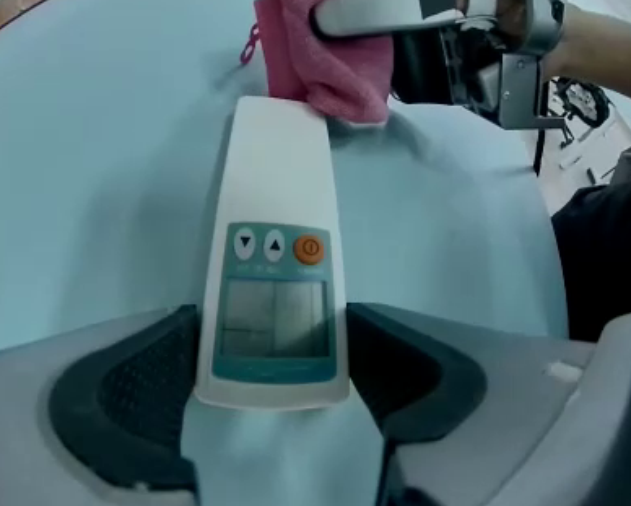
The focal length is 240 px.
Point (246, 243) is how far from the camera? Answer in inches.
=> 3.9
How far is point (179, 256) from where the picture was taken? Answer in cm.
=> 10.5
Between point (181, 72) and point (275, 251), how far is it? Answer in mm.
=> 164
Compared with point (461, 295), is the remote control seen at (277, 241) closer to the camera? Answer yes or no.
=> yes
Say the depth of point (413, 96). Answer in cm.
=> 15.6
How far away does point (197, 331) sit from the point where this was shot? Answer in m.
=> 0.103
